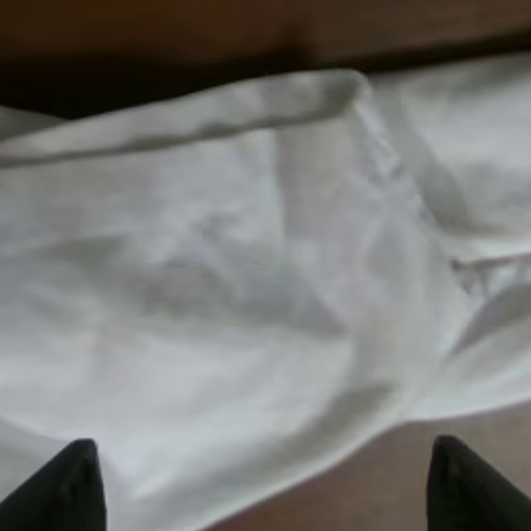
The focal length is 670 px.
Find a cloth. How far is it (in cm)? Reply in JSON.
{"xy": [238, 273], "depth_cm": 20.6}
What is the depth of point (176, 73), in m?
0.198
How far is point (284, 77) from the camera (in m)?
0.203
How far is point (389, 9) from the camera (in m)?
0.207
